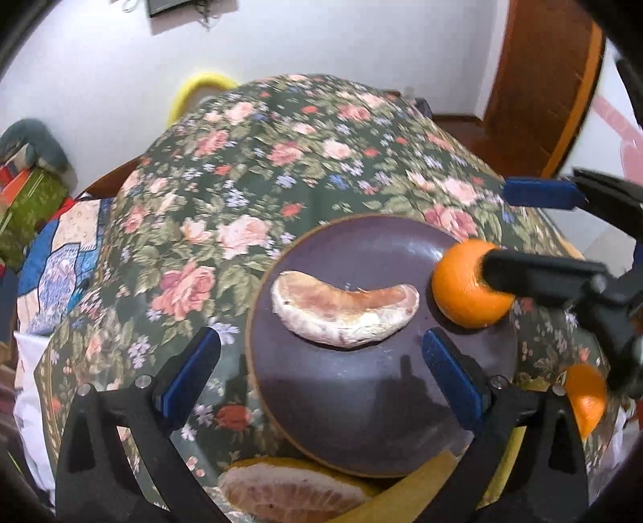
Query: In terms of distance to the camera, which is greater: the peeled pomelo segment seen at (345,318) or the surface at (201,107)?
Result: surface at (201,107)
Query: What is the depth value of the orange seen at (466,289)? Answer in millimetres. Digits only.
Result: 135
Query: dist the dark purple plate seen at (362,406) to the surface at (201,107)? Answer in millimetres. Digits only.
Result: 537
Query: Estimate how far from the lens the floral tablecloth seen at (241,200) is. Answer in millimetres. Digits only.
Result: 259
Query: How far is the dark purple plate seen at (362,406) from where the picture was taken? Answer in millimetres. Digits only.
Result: 134
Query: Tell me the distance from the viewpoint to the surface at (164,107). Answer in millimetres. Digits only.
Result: 867
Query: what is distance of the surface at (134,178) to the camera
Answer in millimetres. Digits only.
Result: 360
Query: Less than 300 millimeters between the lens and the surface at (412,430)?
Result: Yes
